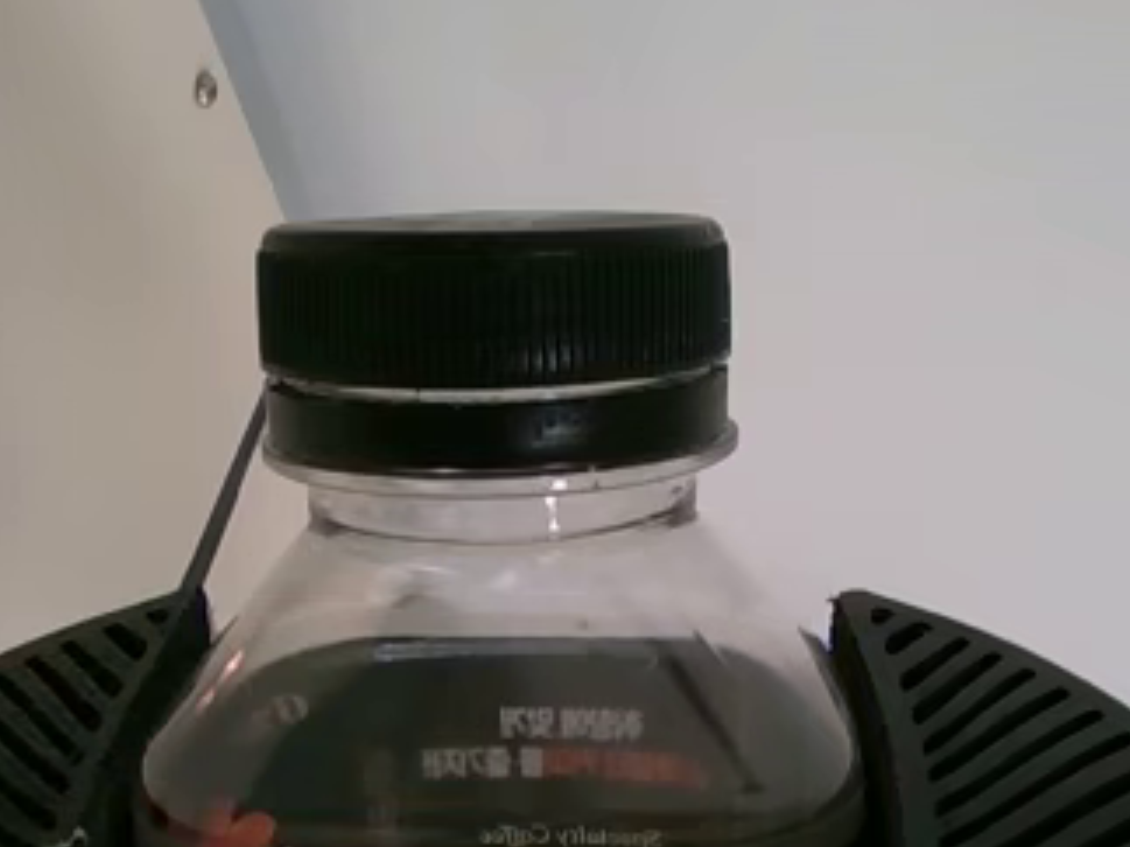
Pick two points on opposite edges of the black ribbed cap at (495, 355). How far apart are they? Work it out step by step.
Actual size ≈ 1.8 cm
Edge pixels: (495, 215), (495, 470)
Size in pixels = 470 - 215 = 255 px
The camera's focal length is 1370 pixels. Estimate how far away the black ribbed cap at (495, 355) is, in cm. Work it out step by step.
Depth = focal length * actual size / size in pixels = 1370 * 1.8 / 255 = 9.7 cm
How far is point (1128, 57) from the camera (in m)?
0.509
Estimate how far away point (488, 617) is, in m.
0.100
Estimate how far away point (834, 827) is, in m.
0.098
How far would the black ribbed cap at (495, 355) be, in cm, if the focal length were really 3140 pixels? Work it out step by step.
Depth = focal length * actual size / size in pixels = 3140 * 1.8 / 255 = 22.2 cm
